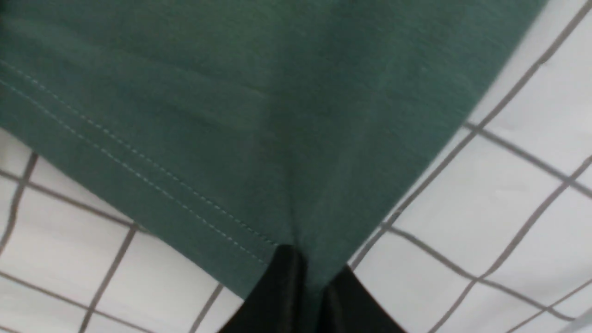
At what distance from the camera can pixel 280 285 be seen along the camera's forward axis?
0.091 m

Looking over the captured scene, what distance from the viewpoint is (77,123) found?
0.130 m

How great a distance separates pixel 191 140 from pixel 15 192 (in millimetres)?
71

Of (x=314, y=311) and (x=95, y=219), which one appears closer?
(x=314, y=311)

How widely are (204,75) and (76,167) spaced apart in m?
0.052

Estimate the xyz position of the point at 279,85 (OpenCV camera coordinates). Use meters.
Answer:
(-0.006, -0.026, 0.126)

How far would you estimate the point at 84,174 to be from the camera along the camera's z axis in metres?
0.134

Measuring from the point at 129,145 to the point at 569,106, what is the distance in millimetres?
144

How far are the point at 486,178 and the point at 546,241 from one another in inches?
1.62

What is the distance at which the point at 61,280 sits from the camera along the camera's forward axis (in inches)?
6.70

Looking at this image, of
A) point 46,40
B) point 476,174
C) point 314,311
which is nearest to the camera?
point 314,311

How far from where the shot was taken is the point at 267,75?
124 millimetres

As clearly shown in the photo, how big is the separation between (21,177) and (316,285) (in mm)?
116

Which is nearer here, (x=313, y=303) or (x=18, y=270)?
(x=313, y=303)

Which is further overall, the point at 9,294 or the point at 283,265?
the point at 9,294

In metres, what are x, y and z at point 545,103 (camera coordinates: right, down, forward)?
(0.082, -0.023, 0.140)

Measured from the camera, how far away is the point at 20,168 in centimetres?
14.5

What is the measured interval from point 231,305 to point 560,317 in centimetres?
14.8

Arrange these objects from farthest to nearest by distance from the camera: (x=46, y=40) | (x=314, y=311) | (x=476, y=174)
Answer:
(x=476, y=174) → (x=46, y=40) → (x=314, y=311)

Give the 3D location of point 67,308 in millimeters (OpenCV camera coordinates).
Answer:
(-98, 58, 179)

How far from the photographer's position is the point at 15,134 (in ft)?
0.431

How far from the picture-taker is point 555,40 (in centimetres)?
13.0

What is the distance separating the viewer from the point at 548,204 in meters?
0.159
